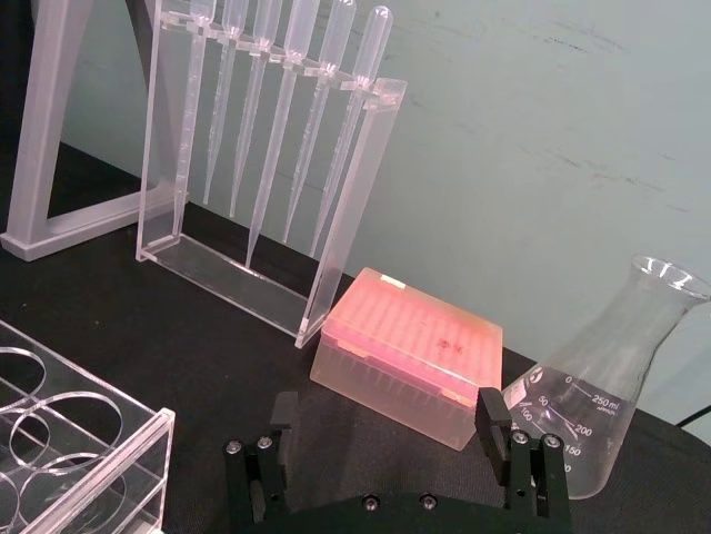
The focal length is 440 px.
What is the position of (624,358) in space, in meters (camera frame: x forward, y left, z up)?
(0.256, -0.159, -0.054)

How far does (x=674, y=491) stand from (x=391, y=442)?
226mm

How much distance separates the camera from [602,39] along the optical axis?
0.52 m

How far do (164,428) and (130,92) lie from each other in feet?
2.71

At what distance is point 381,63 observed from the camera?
61.4 centimetres

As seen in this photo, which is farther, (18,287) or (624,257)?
(624,257)

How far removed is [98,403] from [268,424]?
0.09m

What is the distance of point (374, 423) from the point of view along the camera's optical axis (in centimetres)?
28.6

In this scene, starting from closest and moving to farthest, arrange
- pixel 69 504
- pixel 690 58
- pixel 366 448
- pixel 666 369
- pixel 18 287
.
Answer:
pixel 69 504, pixel 366 448, pixel 18 287, pixel 690 58, pixel 666 369

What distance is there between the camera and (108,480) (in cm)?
13.7

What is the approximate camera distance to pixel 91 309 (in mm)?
295

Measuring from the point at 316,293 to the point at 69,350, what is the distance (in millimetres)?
157

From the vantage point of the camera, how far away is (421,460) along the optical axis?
0.898ft

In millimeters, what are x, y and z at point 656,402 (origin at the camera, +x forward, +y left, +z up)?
(701, -488, -218)

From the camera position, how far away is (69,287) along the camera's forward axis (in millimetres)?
307

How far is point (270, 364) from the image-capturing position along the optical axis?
30.1cm

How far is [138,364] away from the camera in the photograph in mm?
269

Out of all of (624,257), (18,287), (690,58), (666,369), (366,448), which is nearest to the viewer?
(366,448)

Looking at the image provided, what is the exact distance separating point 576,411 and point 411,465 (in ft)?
0.35

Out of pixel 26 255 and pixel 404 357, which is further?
pixel 26 255

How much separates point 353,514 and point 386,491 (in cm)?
17.2

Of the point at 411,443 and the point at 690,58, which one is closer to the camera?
the point at 411,443

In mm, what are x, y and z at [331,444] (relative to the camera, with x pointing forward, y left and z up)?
(264, 14, -107)
